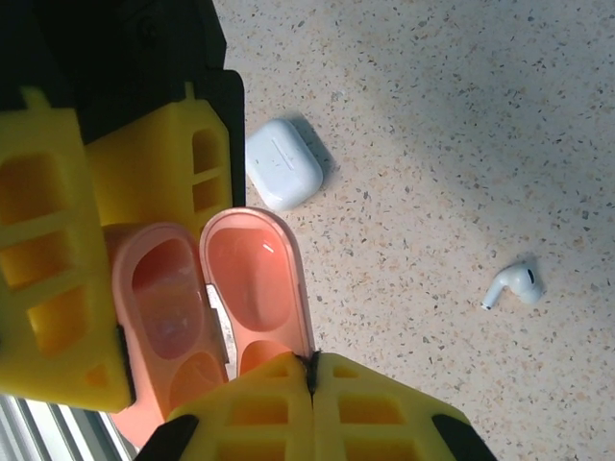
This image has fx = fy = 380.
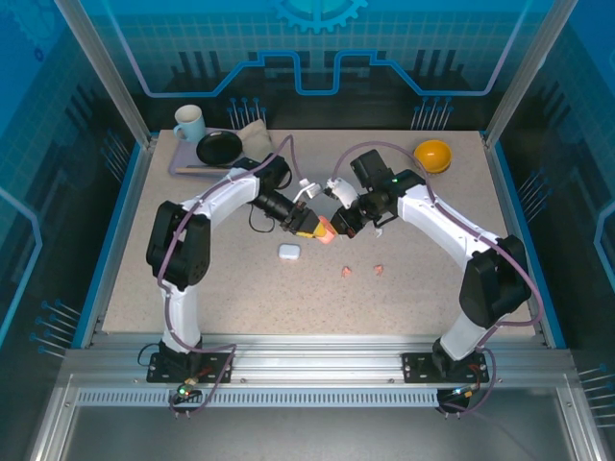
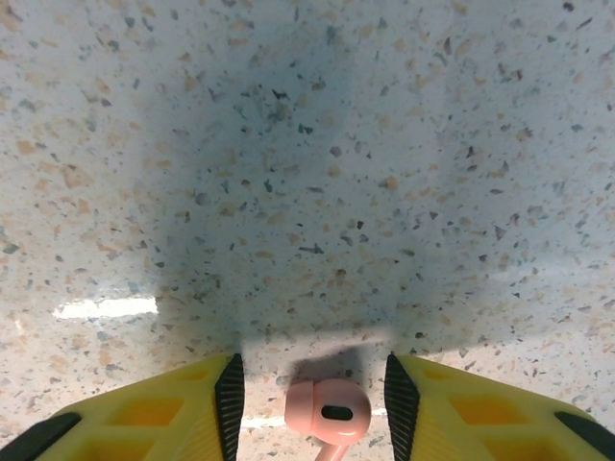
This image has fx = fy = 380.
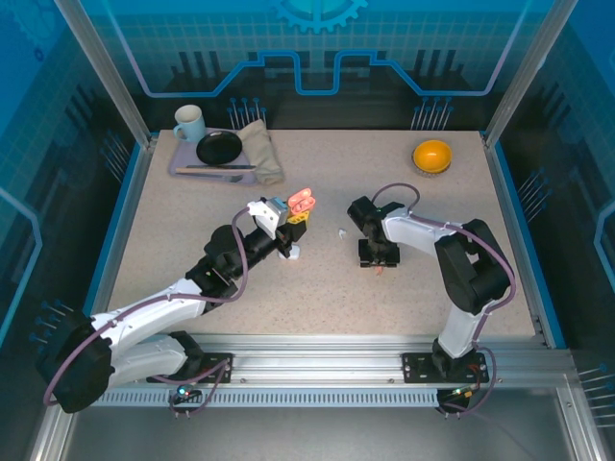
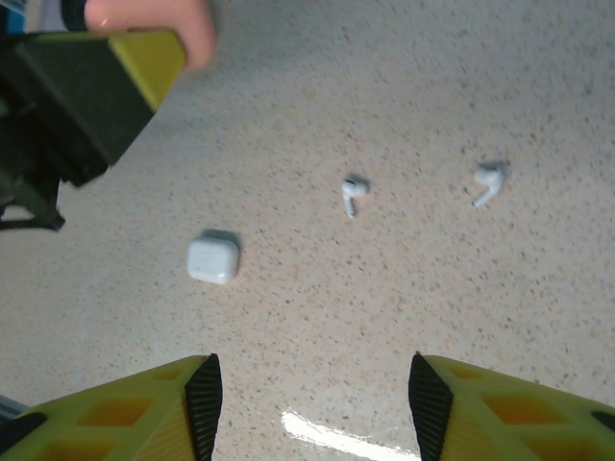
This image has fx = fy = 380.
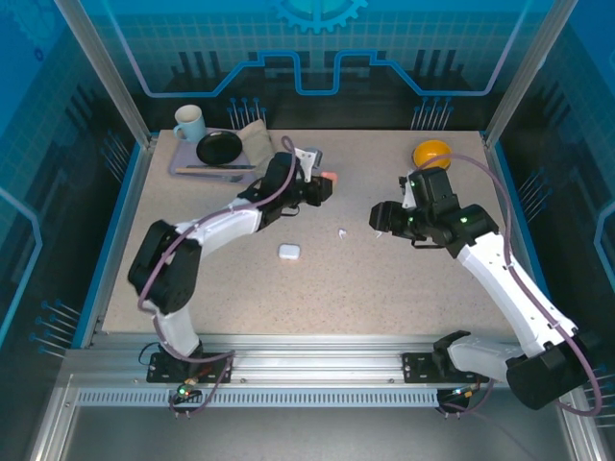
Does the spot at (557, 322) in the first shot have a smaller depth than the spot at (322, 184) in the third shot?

No

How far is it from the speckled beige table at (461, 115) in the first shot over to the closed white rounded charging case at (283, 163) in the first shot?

11.5 centimeters

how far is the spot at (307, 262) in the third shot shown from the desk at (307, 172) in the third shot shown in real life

2.1 centimeters

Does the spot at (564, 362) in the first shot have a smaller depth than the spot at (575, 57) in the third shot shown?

No

